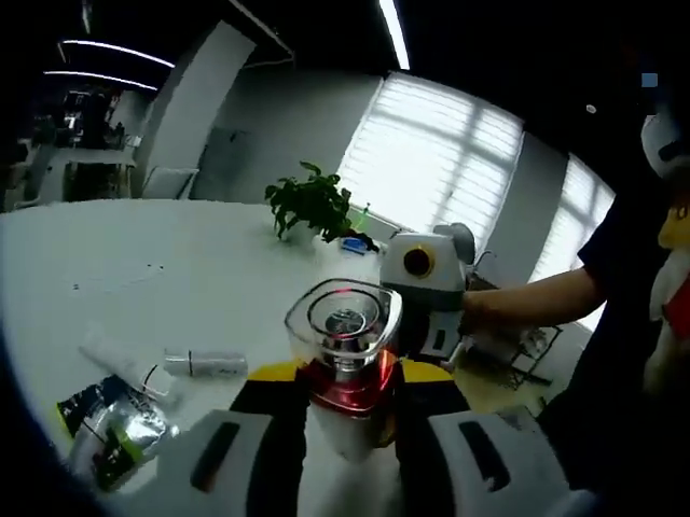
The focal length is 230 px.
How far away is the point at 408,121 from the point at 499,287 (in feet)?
6.703

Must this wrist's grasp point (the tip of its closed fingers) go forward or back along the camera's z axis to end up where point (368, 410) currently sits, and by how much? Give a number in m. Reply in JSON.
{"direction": "back", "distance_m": 0.041}

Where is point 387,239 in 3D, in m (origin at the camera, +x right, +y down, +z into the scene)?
(0.398, -0.188, 2.369)

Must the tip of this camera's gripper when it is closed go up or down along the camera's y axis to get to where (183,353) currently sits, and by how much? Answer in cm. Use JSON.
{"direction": "down", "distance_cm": 7.7}

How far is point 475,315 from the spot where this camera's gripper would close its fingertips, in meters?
0.196

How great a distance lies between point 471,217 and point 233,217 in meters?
2.143

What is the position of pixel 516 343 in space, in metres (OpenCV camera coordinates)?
(1.851, 0.948, 1.882)

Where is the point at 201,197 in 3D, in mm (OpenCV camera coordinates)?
(-2392, -963, 3004)

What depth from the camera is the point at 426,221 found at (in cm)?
225.1

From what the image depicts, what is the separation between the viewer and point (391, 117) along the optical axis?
85.55 inches

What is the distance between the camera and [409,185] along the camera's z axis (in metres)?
2.248

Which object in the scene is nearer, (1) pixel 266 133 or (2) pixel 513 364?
(2) pixel 513 364

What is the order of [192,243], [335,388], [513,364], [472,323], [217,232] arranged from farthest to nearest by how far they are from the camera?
1. [513,364]
2. [217,232]
3. [192,243]
4. [472,323]
5. [335,388]

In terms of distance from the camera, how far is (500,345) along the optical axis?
1946mm

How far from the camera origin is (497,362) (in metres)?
1.979

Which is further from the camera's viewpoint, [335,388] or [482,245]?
[482,245]

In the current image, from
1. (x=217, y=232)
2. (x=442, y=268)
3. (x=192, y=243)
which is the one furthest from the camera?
(x=217, y=232)

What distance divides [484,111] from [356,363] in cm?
281.3

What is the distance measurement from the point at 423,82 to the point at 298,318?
2920 millimetres

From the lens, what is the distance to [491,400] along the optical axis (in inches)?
55.73

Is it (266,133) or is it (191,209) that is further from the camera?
(266,133)

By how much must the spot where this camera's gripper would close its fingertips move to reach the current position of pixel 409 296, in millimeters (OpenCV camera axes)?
(56, -15, 73)

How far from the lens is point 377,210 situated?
2394 millimetres

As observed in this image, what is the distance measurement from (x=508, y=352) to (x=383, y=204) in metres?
2.215

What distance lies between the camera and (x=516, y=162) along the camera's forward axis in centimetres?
175.9

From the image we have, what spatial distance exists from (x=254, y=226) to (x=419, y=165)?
73.88 inches

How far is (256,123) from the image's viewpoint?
2.598m
